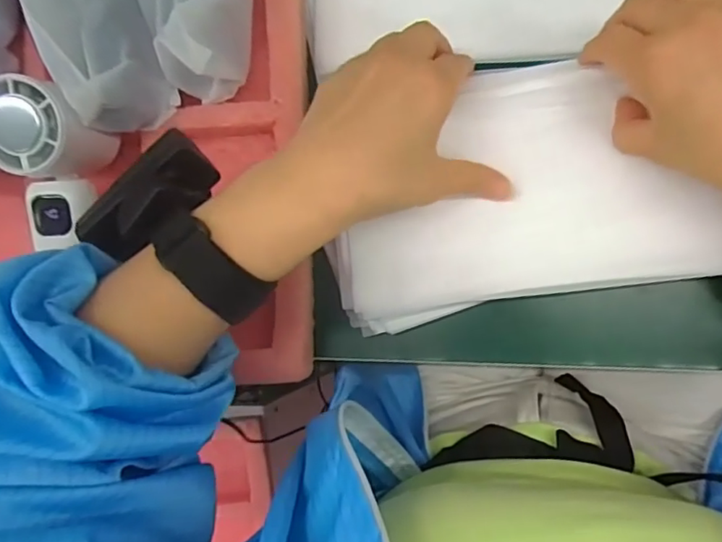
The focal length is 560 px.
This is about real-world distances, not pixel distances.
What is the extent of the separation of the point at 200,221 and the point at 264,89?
0.133 m

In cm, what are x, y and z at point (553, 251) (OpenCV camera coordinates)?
(12.2, -1.2, 33.7)

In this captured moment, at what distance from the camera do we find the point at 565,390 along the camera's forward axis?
46.9cm

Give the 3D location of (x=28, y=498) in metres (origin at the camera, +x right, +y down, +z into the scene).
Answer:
(-0.130, 0.090, 0.235)

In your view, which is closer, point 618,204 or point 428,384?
point 618,204

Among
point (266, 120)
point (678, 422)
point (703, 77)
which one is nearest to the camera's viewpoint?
point (703, 77)

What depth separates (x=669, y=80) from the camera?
253 millimetres

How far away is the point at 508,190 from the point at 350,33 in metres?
0.154

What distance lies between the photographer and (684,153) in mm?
258

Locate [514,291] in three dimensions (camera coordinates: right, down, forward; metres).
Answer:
(0.098, 0.013, 0.343)

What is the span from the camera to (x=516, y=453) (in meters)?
0.389

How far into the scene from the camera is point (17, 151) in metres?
0.338

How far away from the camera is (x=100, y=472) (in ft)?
0.840

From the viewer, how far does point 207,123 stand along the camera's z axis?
0.358 metres

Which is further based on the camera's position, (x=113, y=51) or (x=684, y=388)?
(x=684, y=388)

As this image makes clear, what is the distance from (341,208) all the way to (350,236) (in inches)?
3.29

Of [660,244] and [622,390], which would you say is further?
[622,390]

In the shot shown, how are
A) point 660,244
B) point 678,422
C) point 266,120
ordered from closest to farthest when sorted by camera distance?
point 660,244, point 266,120, point 678,422

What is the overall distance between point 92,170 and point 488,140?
25.3 cm

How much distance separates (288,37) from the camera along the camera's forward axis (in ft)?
1.155

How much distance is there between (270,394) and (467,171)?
1.973 ft

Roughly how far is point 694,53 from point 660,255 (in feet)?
0.380

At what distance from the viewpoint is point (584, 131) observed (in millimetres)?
316
